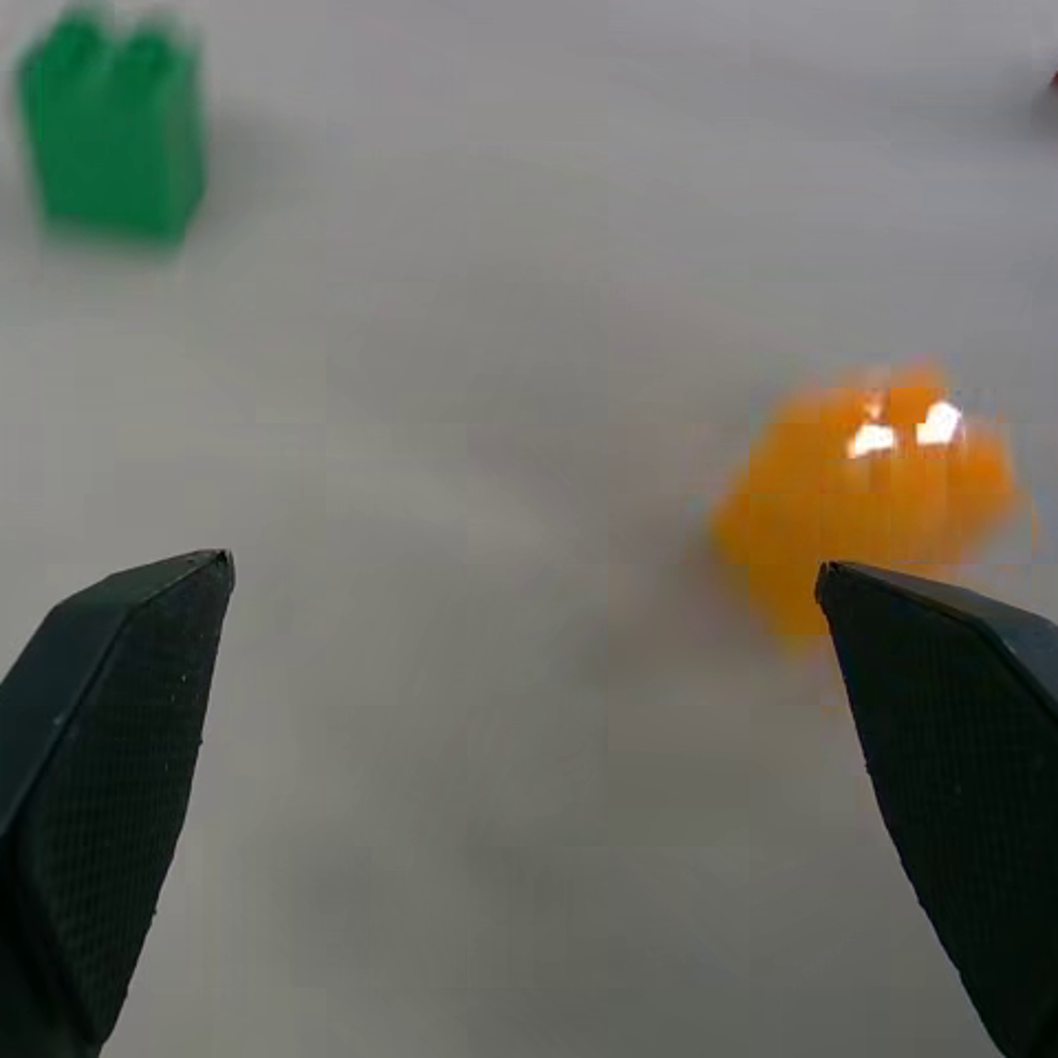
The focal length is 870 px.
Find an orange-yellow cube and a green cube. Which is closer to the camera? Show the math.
Orange-yellow cube: at (871, 472), depth ≈ 14.1 cm
Green cube: at (111, 104), depth ≈ 19.1 cm
Depths: 14.1 < 19.1
Answer: orange-yellow cube
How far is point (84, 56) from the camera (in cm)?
19.5
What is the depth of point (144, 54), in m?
0.199
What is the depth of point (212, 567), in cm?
9.8
